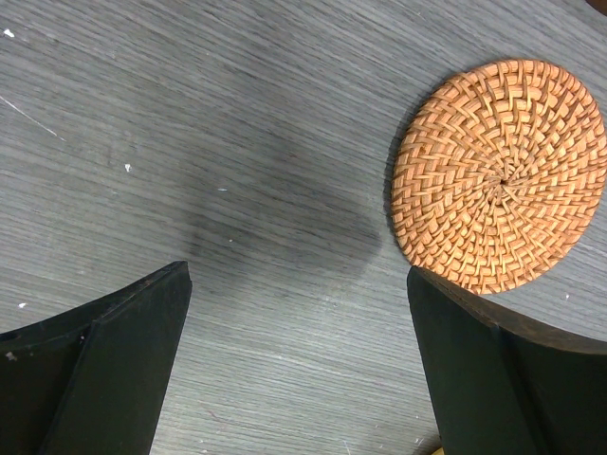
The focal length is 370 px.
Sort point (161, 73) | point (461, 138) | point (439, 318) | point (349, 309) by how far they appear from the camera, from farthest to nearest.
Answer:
point (349, 309)
point (461, 138)
point (161, 73)
point (439, 318)

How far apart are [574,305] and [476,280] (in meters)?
0.071

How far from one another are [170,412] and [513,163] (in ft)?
0.645

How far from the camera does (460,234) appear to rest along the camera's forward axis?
17.0cm

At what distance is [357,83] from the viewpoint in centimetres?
14.8

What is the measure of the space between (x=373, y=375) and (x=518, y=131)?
0.135m

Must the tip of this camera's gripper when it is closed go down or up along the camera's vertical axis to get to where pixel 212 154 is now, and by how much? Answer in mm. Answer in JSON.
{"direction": "up", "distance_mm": 46}

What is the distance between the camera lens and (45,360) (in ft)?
0.213

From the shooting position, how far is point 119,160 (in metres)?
0.141

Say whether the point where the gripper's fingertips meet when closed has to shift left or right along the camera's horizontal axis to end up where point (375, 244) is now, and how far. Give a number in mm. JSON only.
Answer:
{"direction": "right", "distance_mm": 35}

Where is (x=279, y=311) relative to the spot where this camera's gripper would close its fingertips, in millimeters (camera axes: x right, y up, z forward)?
(-9, -21, 21)

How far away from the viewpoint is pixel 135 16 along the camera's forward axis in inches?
5.06

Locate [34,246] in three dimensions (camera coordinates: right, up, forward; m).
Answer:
(-0.106, -0.007, 0.144)

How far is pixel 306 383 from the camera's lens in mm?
185

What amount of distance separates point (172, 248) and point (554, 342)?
133 mm

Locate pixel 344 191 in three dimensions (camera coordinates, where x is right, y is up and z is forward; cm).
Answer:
(1.8, 1.6, 16.0)

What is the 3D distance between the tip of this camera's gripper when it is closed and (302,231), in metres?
0.020

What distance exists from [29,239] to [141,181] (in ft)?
0.161

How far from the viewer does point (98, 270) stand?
15.1cm

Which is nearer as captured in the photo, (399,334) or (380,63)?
(380,63)

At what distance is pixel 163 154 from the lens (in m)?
0.143

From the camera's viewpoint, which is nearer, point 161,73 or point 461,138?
point 161,73

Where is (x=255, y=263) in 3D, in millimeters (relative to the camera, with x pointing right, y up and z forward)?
(-21, -15, 162)

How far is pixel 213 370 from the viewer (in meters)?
0.174

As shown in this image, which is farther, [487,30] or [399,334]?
[399,334]

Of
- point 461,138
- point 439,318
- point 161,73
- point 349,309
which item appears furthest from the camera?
point 349,309

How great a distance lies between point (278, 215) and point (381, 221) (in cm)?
4.7
